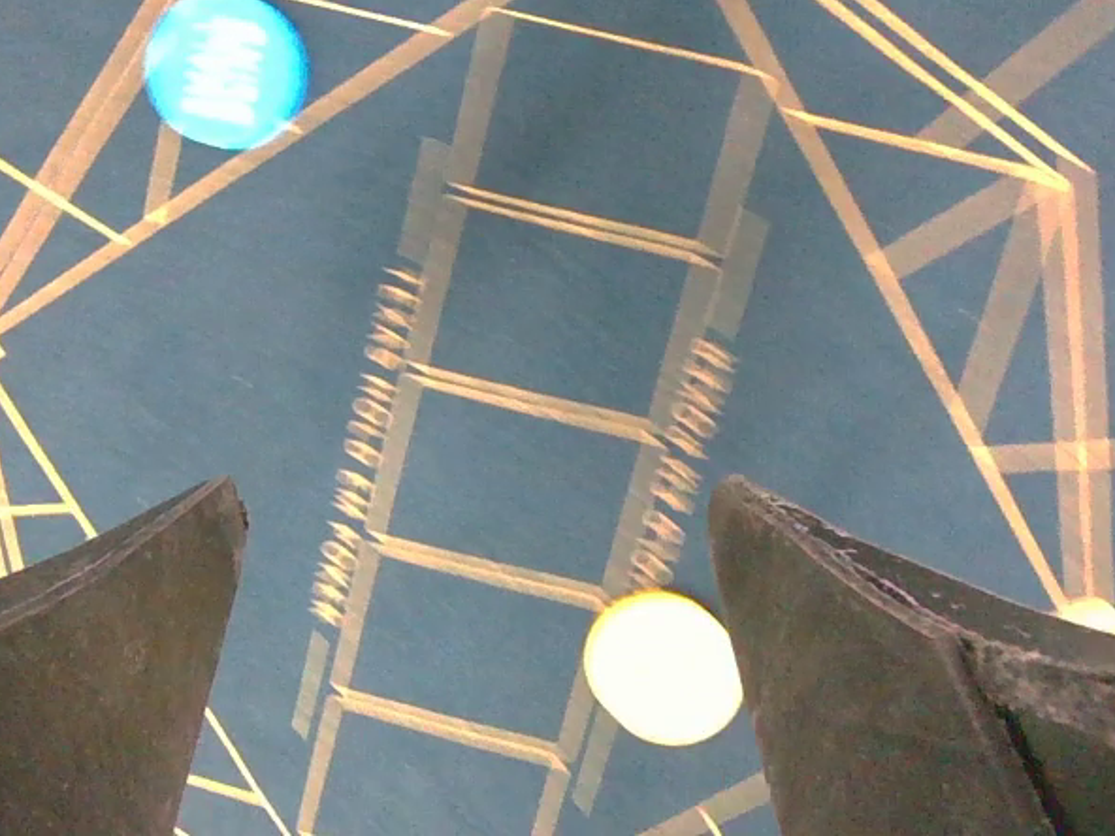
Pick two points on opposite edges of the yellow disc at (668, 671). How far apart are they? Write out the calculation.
True size ≈ 5.9 cm
Edges: (606, 610), (724, 727)
Size in the image = √((724 − 606)² + (727 − 610)²) = 166 px
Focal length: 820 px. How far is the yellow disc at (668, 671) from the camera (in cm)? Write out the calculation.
Distance from the camera = focal length × true size ÷ size in the image = 820 × 5.9 ÷ 166 = 29.1 cm
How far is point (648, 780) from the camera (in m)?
0.299
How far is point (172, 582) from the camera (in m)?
0.114
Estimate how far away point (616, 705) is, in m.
0.290
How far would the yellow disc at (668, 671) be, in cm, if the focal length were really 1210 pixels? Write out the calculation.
Distance from the camera = focal length × true size ÷ size in the image = 1210 × 5.9 ÷ 166 = 43.0 cm
